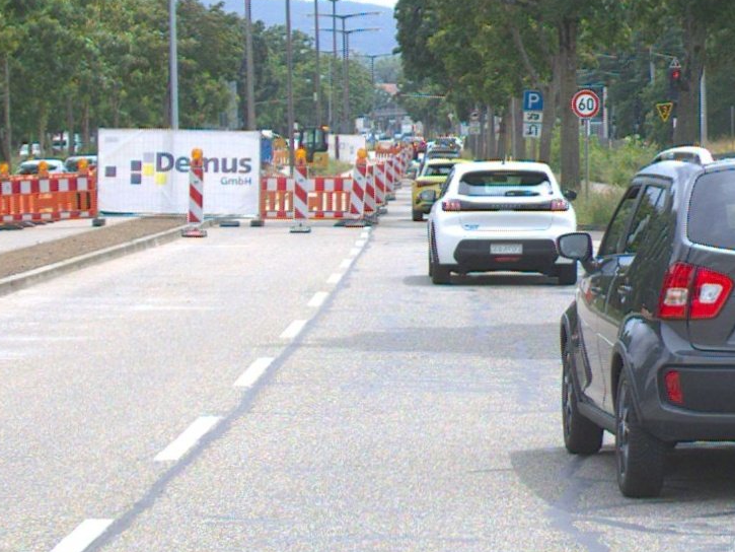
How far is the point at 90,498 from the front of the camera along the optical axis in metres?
15.6

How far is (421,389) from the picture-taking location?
2323 centimetres

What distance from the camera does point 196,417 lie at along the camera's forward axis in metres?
20.4

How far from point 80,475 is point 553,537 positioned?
3.38m

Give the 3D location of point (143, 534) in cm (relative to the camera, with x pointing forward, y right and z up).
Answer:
(1407, -90, -103)

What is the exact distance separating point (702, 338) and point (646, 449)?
259 centimetres

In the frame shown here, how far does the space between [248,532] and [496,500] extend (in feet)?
5.87

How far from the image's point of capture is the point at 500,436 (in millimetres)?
19007

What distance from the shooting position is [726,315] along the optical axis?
47.9 ft

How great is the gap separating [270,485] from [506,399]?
6130 mm

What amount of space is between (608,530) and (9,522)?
97.6 inches

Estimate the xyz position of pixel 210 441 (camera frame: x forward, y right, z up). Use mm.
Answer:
(18840, -846, -886)

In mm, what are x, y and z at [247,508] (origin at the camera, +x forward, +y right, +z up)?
(15125, -516, -1002)

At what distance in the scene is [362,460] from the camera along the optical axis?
1755cm

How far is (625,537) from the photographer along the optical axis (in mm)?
14046

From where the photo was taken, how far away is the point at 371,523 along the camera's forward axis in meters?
14.6

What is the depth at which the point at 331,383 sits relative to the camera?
76.8ft
